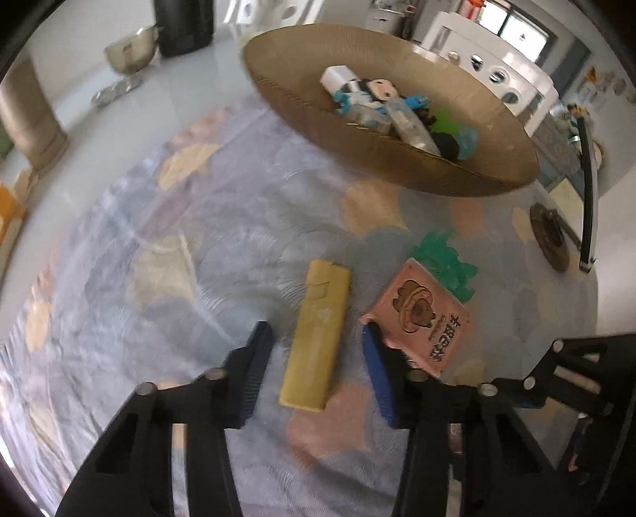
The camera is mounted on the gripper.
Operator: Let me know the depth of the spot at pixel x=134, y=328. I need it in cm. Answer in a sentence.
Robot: The estimated depth of the spot at pixel x=134, y=328 from the camera is 11.3 centimeters.
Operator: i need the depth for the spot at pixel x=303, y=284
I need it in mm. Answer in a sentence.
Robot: From the lens, the spot at pixel x=303, y=284 is about 138 millimeters away.
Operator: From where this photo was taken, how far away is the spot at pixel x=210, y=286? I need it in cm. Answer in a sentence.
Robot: Along the camera's viewing axis, the spot at pixel x=210, y=286 is 13.0 centimeters out.
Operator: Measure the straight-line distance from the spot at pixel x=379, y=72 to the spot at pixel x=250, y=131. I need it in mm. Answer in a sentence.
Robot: The distance of the spot at pixel x=379, y=72 from the spot at pixel x=250, y=131 is about 180 millimeters.
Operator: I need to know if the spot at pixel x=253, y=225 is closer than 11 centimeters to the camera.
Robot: no
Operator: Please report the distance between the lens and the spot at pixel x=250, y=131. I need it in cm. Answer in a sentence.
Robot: The spot at pixel x=250, y=131 lies at roughly 18.0 centimeters from the camera.
